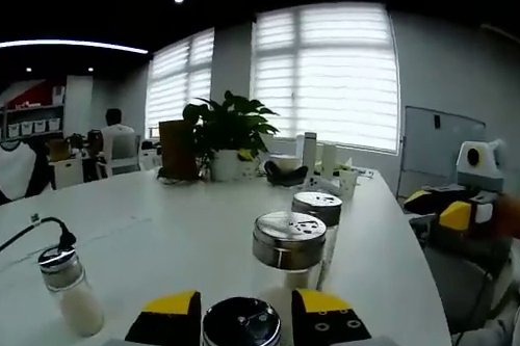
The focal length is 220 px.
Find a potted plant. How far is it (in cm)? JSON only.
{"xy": [231, 126], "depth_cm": 80.5}
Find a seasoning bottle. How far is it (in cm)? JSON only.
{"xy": [288, 239], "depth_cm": 13.2}
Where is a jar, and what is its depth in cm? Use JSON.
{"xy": [71, 278], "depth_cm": 13.1}
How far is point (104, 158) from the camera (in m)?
2.155
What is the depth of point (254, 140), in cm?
86.5
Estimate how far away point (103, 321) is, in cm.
16.6
